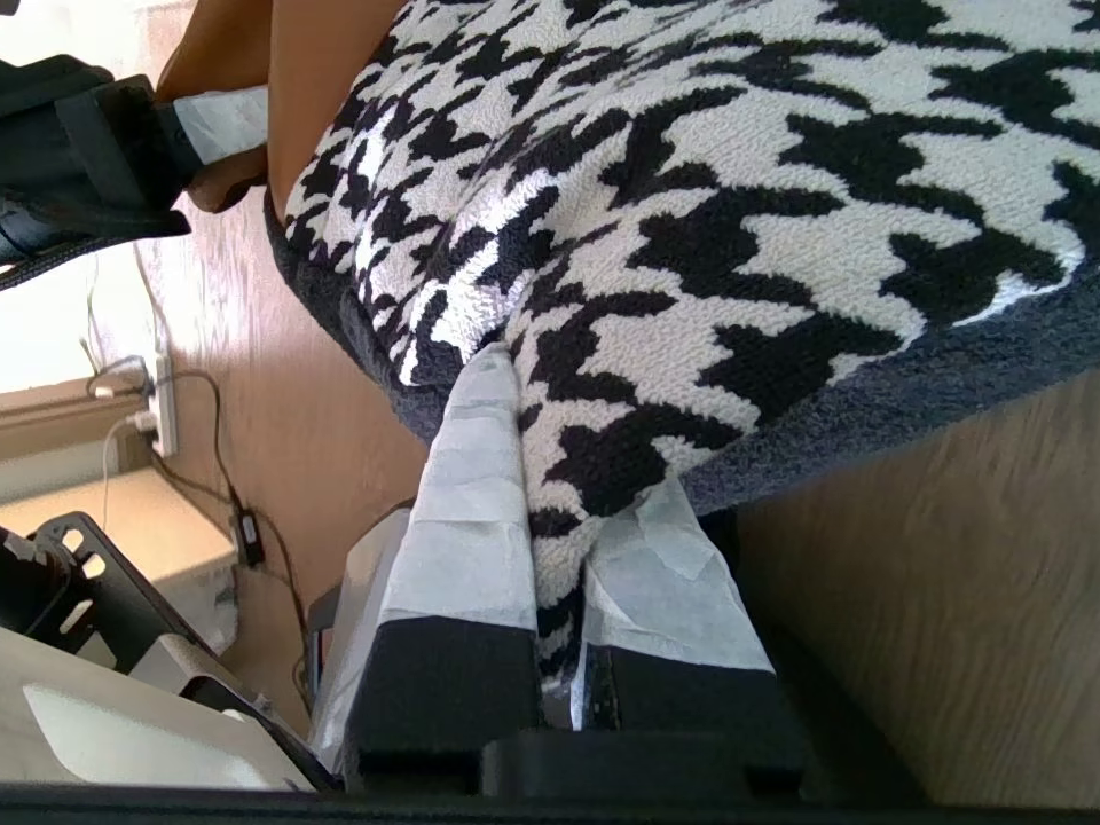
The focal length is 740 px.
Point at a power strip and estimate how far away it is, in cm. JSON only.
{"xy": [159, 364], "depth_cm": 142.6}
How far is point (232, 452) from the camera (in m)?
1.29
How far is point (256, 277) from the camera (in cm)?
113.1
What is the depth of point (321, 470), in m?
1.08
